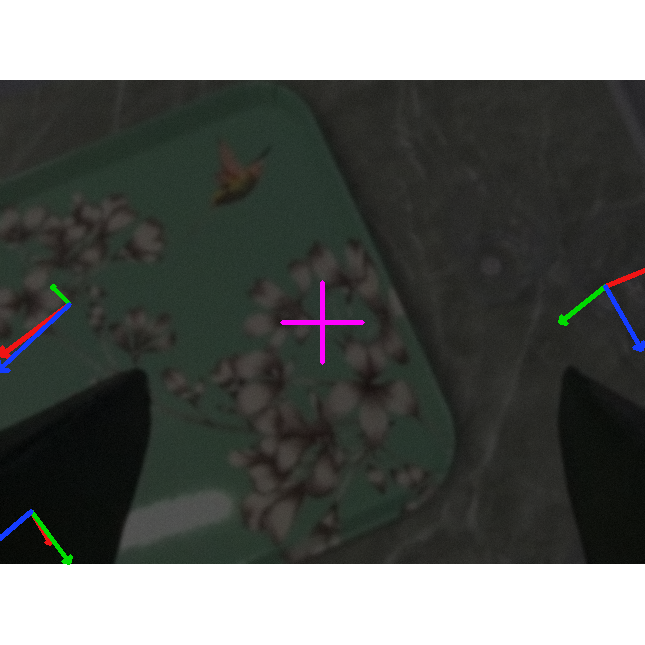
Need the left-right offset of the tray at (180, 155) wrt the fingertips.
left 13.2 cm

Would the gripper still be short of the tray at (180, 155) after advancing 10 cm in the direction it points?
yep

